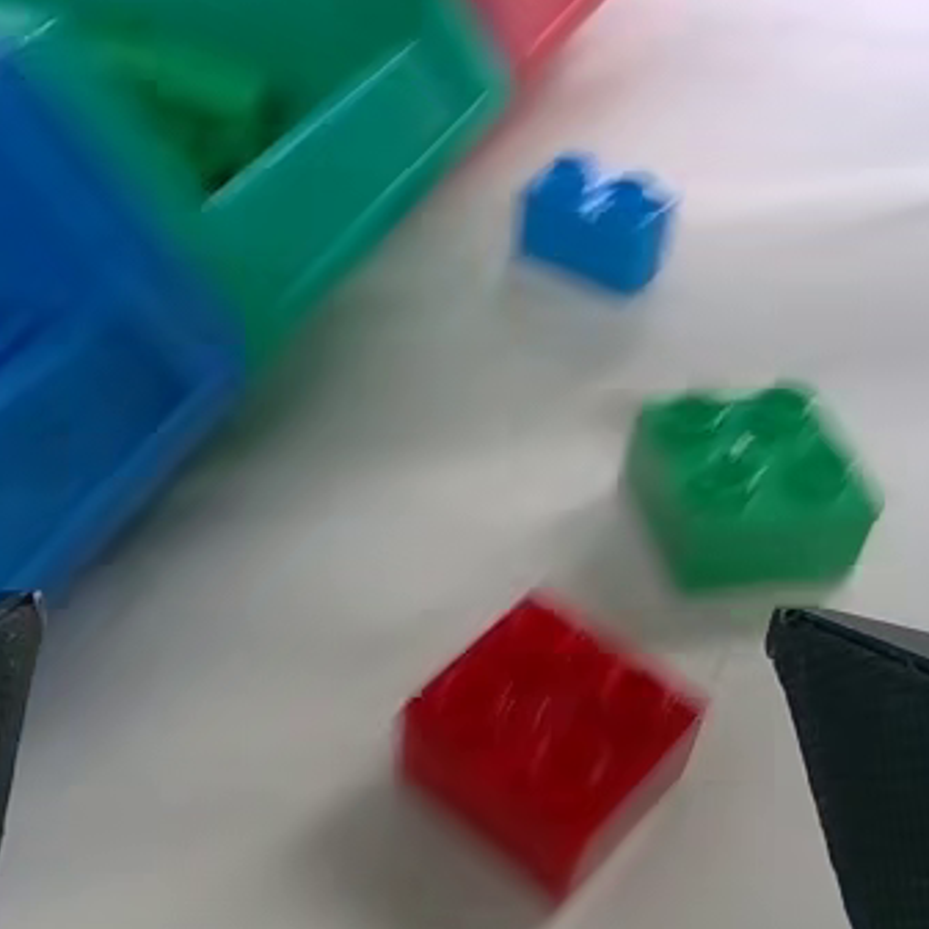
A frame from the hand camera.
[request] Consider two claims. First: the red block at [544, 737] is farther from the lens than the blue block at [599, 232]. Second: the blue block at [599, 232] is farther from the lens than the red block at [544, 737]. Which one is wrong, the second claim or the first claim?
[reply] the first claim
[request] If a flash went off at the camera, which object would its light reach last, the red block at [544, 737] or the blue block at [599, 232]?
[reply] the blue block
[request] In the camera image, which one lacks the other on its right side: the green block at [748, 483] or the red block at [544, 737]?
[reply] the green block
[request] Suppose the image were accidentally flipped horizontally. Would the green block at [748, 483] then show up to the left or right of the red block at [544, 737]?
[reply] left
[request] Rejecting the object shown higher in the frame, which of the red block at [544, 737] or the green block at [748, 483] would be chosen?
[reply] the red block
